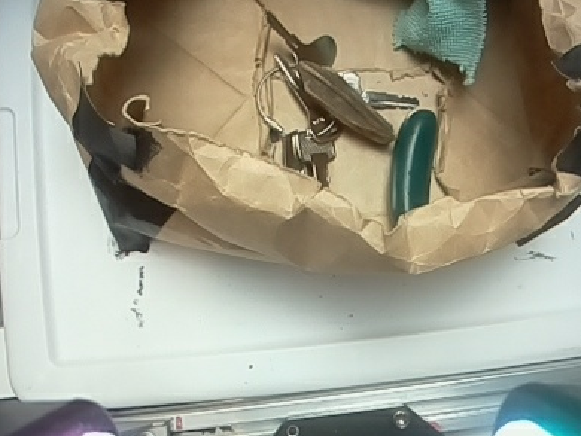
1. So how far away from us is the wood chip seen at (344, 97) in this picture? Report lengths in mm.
Close to 298 millimetres.
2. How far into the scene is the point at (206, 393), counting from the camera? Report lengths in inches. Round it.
Around 12 inches.
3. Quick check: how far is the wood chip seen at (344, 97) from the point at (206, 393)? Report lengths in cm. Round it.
I get 20 centimetres.
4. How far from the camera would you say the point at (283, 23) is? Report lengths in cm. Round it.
Its depth is about 32 centimetres.
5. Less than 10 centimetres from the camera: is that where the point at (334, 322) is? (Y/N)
N
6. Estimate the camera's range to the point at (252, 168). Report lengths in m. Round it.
The depth is 0.20 metres.
